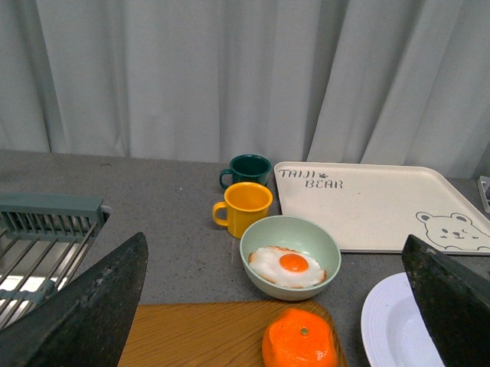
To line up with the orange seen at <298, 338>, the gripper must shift right.
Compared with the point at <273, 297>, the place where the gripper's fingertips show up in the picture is higher.
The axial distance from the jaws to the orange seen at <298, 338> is 101 millimeters.
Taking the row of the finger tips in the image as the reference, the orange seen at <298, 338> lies below it.
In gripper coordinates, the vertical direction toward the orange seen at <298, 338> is down.
